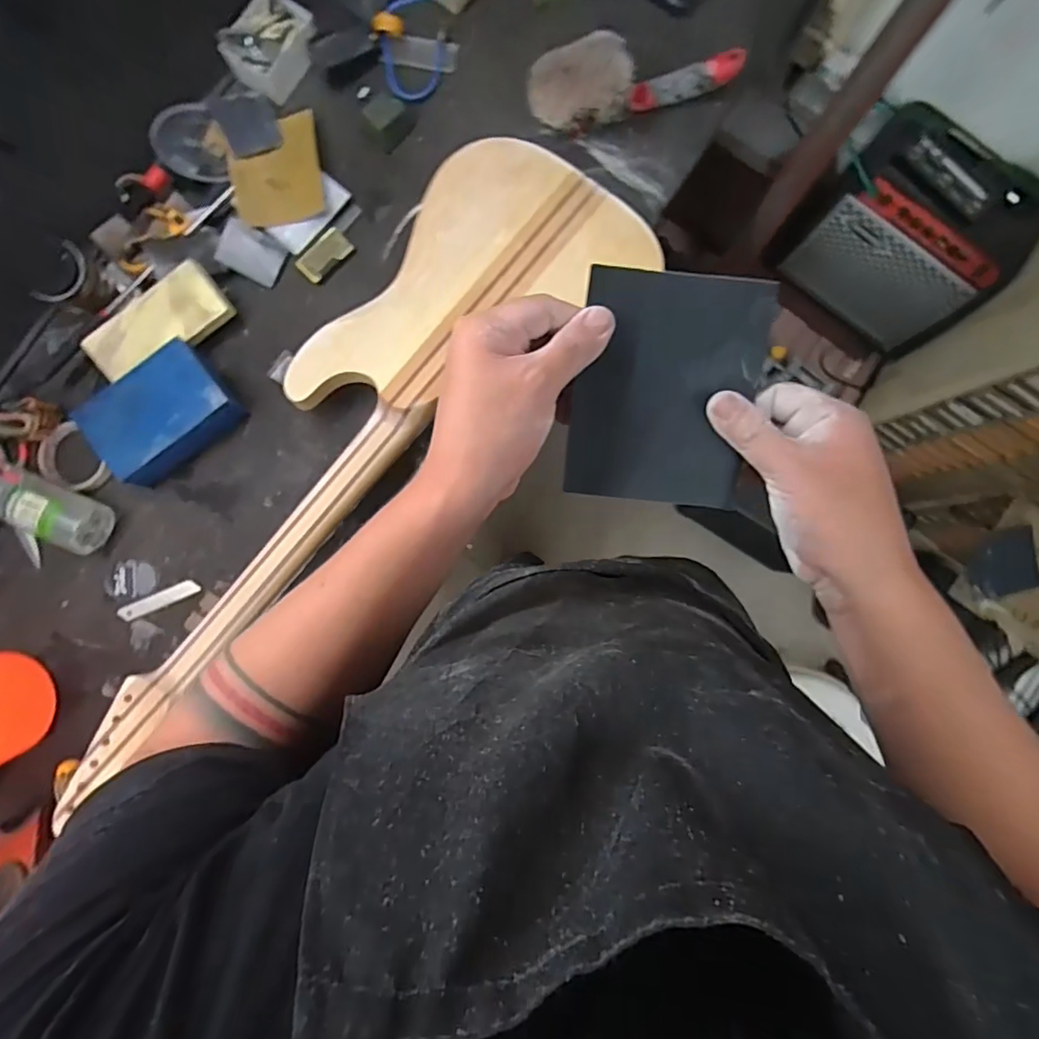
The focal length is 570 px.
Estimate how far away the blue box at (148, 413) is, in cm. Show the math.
Edge pixels: (98, 458), (215, 375)
True size across the line of sight ≈ 17.7 cm
Size in the image = √((215 - 98)² + (458 - 375)²) = 143 px
Depth = focal length · true size / size in the image = 570 · 17.7 / 143 = 70.6 cm
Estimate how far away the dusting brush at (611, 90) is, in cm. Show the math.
Edge pixels: (529, 109), (745, 50)
True size across the line of sight ≈ 28.5 cm
Size in the image = √((745 - 529)² + (109 - 50)²) = 224 px
Depth = focal length · true size / size in the image = 570 · 28.5 / 224 = 72.5 cm
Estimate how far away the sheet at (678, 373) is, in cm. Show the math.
Edge pixels: (670, 272), (671, 505)
True size across the line of sight ≈ 14.6 cm
Size in the image = √((671 - 670)² + (505 - 272)²) = 233 px
Depth = focal length · true size / size in the image = 570 · 14.6 / 233 = 35.7 cm
